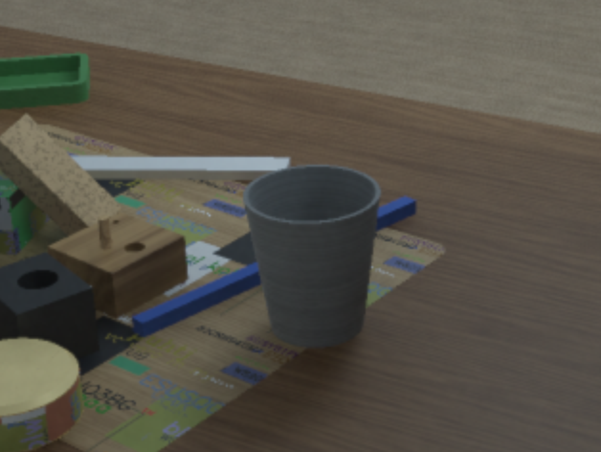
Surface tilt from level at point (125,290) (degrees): 90
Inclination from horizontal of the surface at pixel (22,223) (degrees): 89
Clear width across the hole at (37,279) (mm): 27
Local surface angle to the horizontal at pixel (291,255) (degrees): 82
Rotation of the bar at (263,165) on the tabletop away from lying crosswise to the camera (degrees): 6
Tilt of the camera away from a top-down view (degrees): 64
